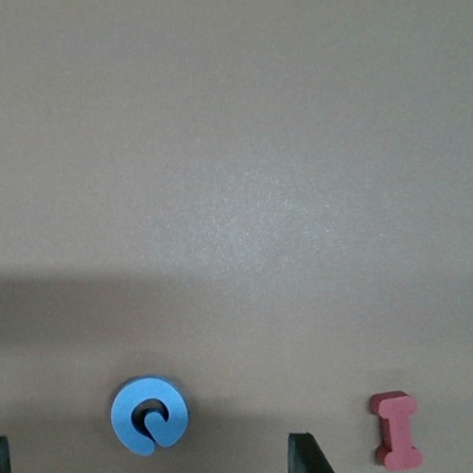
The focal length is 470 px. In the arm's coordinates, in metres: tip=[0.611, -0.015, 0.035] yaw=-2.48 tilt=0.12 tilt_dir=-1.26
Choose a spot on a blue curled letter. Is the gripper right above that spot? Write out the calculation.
Blue curled letter: pixel (150, 416)
Where the gripper would land: (150, 414)
Offset right in the image ≈ -0.001 m
Offset up in the image ≈ -0.001 m
Image right, in the arm's axes = (cos(yaw), sin(yaw)) = (cos(-2.48), sin(-2.48)) = (-0.789, -0.614)
Image up, in the arm's axes = (-sin(yaw), cos(yaw)) = (0.614, -0.789)
Move = offset right × image right + offset up × image up = -0.001 × (-0.789, -0.614) + (-0.001) × (0.614, -0.789) = (0.000, 0.001) m
Goal = tip + move = (0.611, -0.015) + (0.000, 0.001) = (0.611, -0.014) m
Length of the move = √(0.000² + 0.001²) = 0.001 m
Lined up (within 0.02 m)? 0.001 < 0.02, so yes
